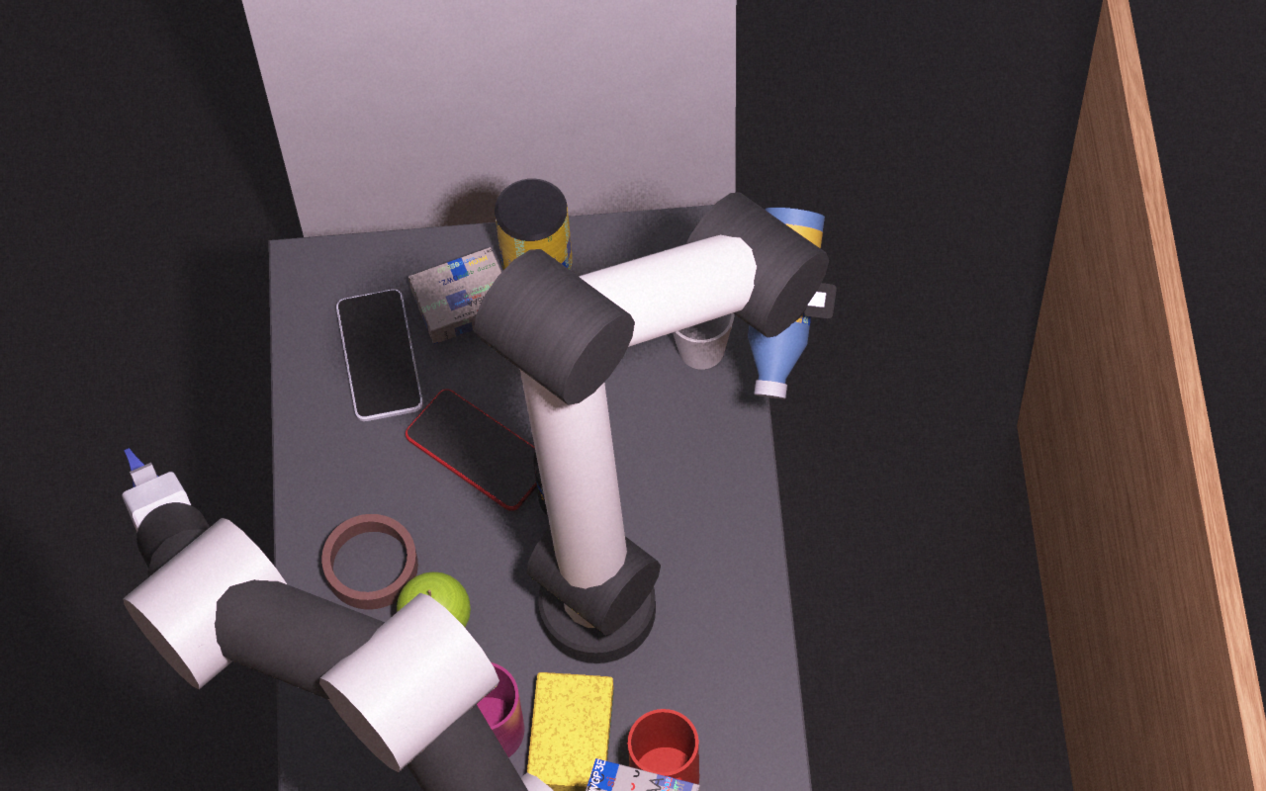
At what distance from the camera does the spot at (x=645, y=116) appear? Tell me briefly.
Somewhere near 3.25 m.
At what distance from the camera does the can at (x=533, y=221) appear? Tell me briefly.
Somewhere near 2.84 m.
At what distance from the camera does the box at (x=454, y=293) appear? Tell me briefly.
Somewhere near 2.90 m.
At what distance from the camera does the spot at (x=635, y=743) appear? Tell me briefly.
Somewhere near 2.64 m.
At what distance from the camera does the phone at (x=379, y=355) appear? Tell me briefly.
Somewhere near 2.90 m.
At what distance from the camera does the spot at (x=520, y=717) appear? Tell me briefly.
Somewhere near 2.67 m.
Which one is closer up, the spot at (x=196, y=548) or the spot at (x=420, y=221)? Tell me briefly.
I'd say the spot at (x=196, y=548).
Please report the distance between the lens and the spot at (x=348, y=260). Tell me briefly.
Maybe 2.96 m.
